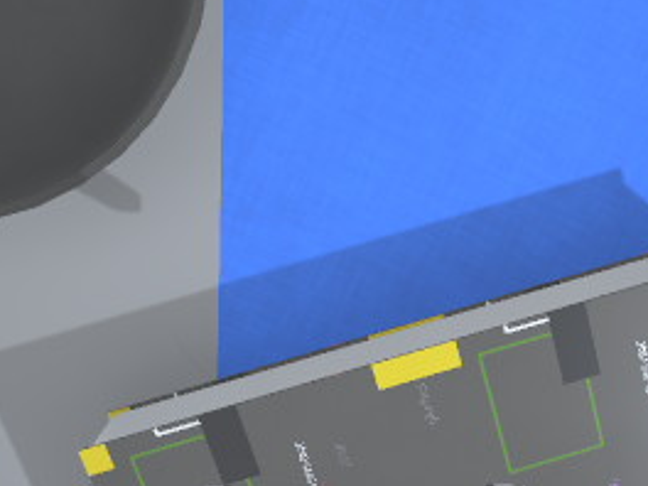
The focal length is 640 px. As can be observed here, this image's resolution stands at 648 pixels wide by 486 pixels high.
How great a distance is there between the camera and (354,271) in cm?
21.8

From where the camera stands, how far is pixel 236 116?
0.21m

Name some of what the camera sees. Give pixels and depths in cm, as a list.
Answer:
- book (408, 460): 20.5 cm

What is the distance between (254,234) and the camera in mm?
216

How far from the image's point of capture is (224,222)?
0.21 metres

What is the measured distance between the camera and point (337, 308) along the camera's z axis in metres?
0.22

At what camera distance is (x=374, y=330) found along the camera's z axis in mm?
222

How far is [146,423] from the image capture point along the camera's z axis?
0.21 meters

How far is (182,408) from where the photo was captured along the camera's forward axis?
21.6 centimetres
